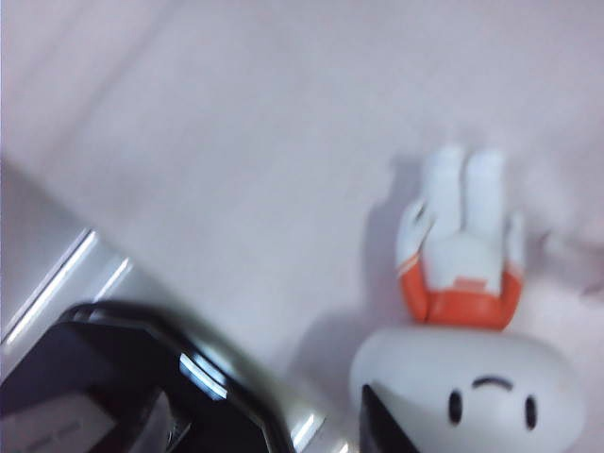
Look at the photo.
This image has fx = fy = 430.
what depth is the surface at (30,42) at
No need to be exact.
I'd say 14 cm.
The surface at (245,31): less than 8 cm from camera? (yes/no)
No
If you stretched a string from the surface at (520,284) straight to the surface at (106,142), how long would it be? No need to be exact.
About 14 cm, straight-line.
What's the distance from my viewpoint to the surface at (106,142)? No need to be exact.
Roughly 14 cm from the viewpoint.
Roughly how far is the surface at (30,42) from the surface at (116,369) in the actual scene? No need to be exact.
Somewhere around 11 cm.
